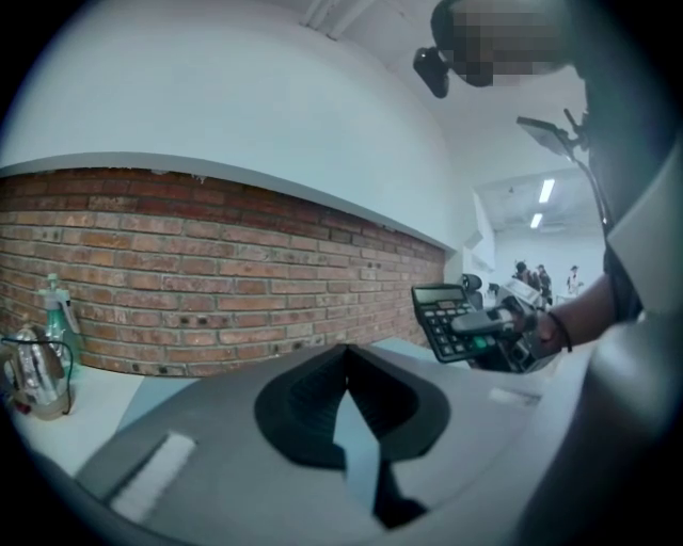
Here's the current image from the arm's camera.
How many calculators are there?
One
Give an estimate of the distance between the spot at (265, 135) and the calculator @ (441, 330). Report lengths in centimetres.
65.7
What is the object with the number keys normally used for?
Doing arithmetic
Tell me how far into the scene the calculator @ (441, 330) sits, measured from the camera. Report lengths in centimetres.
21.6
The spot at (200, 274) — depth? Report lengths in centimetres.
40.1
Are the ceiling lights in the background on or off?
The ceiling lights are on.
